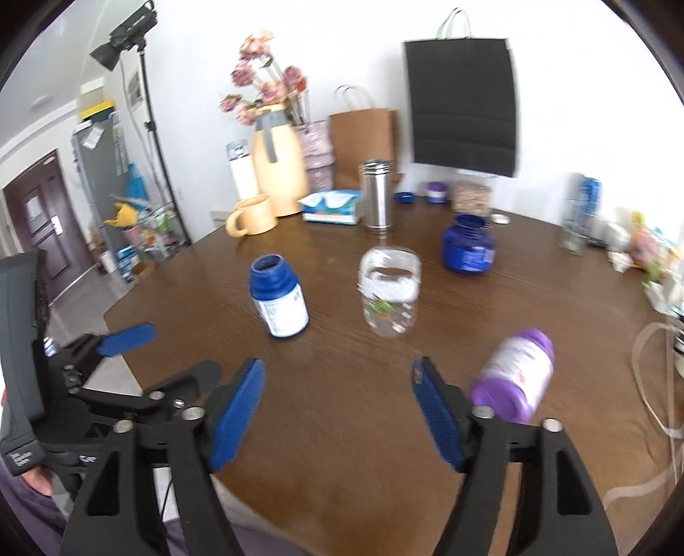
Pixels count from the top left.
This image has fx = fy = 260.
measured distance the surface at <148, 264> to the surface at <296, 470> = 87.8 inches
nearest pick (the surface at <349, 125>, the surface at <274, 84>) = the surface at <274, 84>
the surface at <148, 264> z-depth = 69.5 inches
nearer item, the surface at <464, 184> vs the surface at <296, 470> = the surface at <296, 470>
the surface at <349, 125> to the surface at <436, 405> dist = 29.8 inches
